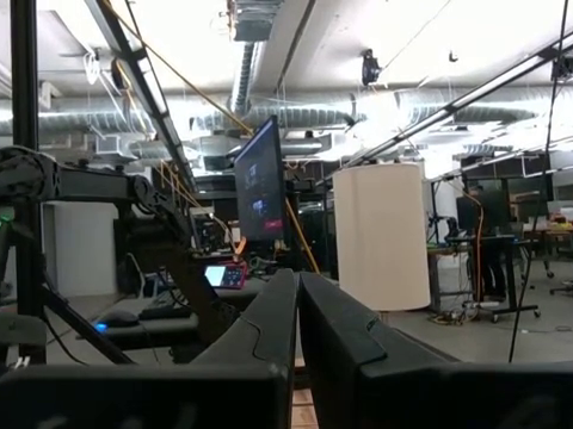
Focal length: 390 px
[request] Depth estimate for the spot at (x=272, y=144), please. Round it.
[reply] Around 4 feet
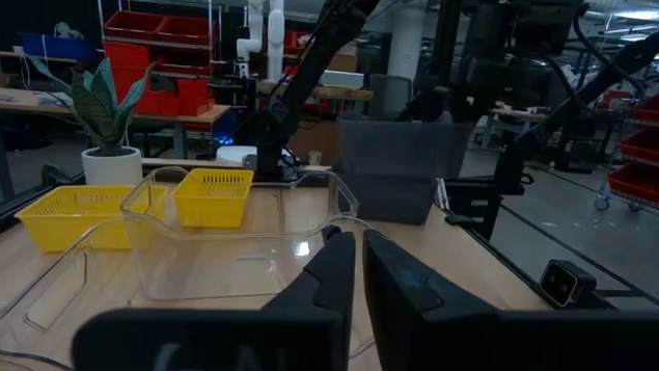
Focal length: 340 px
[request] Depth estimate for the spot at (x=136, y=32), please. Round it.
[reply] Around 11 feet
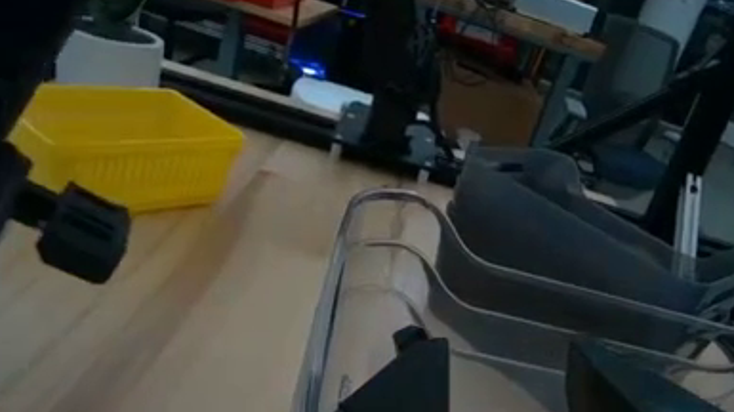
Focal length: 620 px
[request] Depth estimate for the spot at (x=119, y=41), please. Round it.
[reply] Around 2 feet
